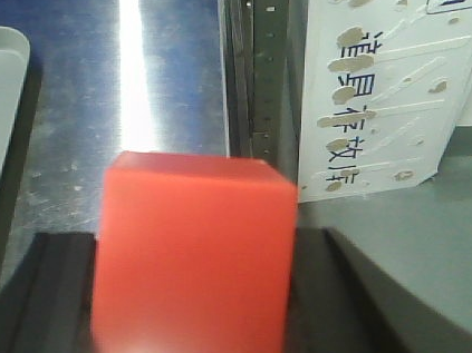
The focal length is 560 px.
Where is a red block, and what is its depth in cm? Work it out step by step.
Location: (193, 249)
Edges: (96, 253), (290, 270)
Span in the image = √((290 − 96)² + (270 − 253)²) = 195 px
Actual span ≈ 3.2 cm
Depth = focal length × actual span ÷ span in the image = 560 × 3.2 ÷ 195 = 9.2 cm
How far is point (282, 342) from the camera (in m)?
0.092
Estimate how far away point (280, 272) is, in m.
0.092
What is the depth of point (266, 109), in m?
0.907
